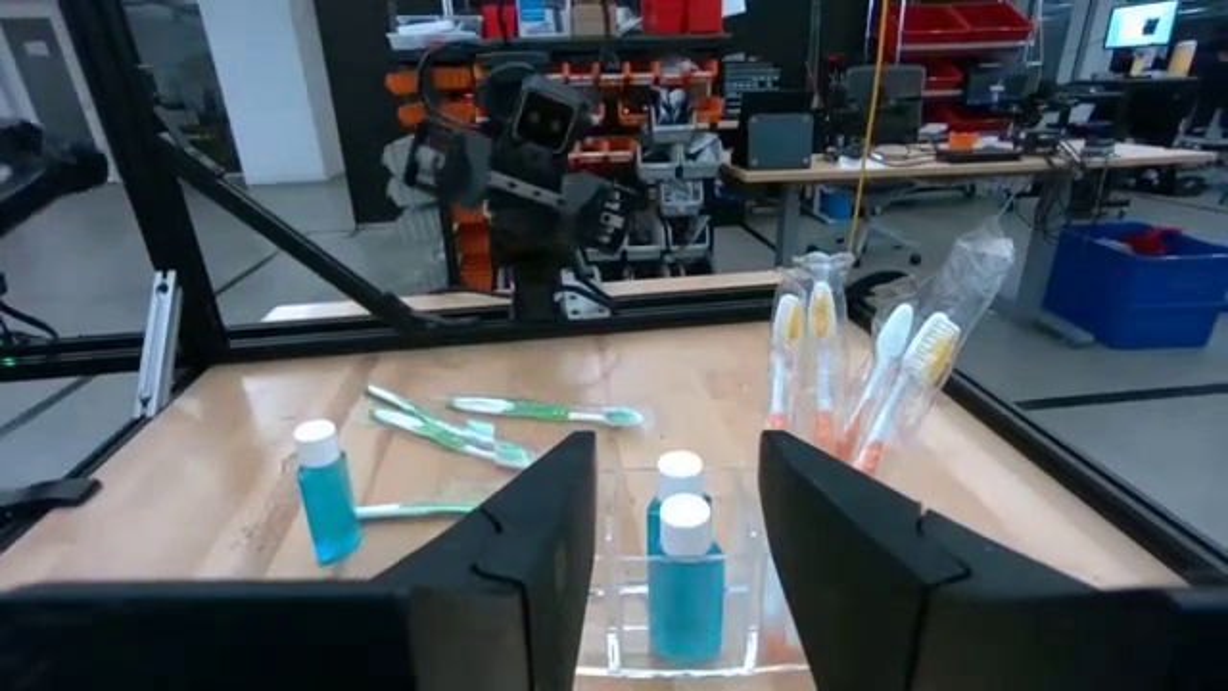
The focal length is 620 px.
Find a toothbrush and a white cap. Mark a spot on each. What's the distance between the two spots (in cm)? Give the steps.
Toothbrush: at (935, 342), depth ≈ 28.3 cm
White cap: at (684, 509), depth ≈ 28.3 cm
Offset across the image ≈ 13.8 cm
Depth offset = 28.3 - 28.3 = 0.0 cm
Total distance = √(offset across the image² + depth offset²) = √(13.8² + 0.0²) = 13.8 cm
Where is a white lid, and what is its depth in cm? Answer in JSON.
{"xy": [680, 463], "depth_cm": 31.3}
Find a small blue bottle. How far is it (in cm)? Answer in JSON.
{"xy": [327, 488], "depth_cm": 37.1}
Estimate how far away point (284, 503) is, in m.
0.44
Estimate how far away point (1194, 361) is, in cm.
244.6
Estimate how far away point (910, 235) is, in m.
3.73
